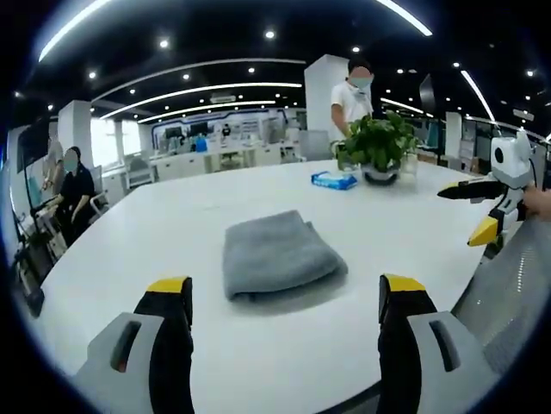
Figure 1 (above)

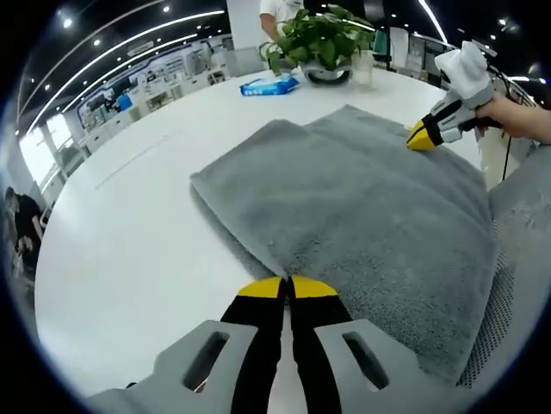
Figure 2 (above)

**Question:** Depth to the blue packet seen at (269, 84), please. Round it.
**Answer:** 46 cm

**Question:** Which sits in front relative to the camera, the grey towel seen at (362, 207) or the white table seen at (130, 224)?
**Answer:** The grey towel

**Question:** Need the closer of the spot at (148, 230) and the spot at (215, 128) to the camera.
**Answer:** The spot at (148, 230)

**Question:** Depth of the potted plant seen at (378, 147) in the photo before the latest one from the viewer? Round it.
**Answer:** 60 cm

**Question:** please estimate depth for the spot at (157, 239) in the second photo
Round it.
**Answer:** 16 cm

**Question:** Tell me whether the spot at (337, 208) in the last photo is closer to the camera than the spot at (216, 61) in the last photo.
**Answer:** Yes

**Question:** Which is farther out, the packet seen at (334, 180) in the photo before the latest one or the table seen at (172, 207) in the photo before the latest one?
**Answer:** The packet

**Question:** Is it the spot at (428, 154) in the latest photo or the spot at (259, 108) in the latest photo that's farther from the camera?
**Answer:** The spot at (259, 108) in the latest photo

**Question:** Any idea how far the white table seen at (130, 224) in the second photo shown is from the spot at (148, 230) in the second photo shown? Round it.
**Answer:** 5 cm

